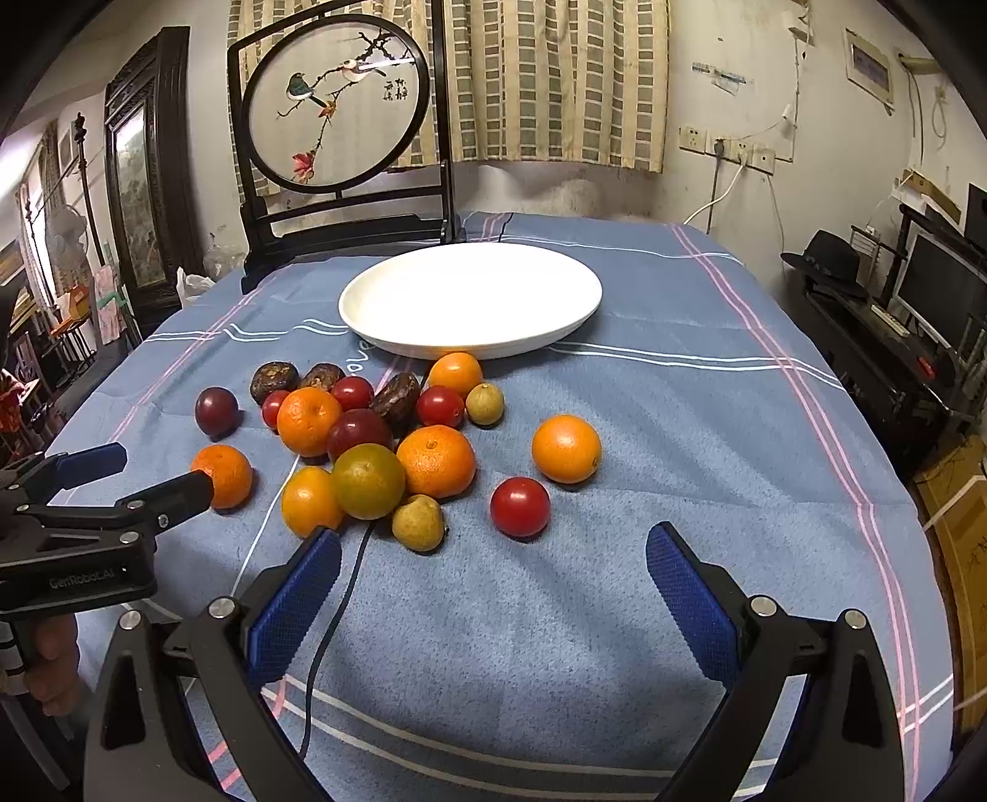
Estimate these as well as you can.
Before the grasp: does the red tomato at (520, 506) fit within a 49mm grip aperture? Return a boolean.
True

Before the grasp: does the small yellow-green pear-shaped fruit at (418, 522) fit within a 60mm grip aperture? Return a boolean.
True

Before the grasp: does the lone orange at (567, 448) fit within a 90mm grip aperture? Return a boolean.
True

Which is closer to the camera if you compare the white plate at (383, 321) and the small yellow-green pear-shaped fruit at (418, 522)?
The small yellow-green pear-shaped fruit

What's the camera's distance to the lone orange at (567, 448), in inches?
About 7.7in

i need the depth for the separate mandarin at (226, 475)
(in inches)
About 7.4in

